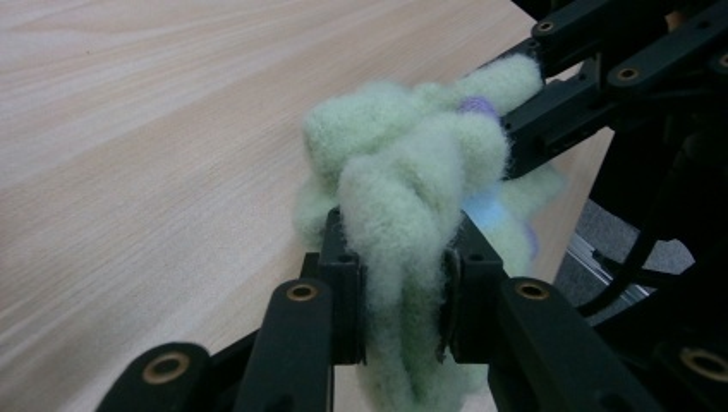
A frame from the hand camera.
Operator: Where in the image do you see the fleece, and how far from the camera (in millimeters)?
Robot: x=404, y=196, 78mm
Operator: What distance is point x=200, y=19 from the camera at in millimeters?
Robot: approx. 202mm
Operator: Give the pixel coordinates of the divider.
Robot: no divider in view
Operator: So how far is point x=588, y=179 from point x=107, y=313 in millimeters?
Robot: approx. 277mm
